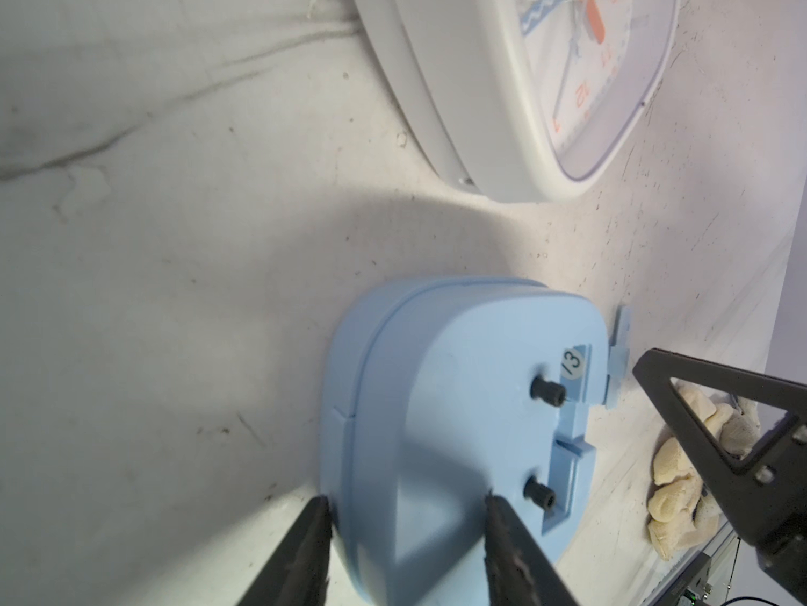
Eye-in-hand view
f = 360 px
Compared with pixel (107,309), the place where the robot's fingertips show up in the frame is lower.
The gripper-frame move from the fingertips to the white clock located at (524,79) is 0.9 inches to the right, 3.7 inches up and 1.0 inches forward.
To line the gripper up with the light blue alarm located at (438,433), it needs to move 0.2 inches to the right.
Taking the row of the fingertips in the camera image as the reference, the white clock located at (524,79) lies above it.
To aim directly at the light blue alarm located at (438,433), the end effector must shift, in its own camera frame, up.
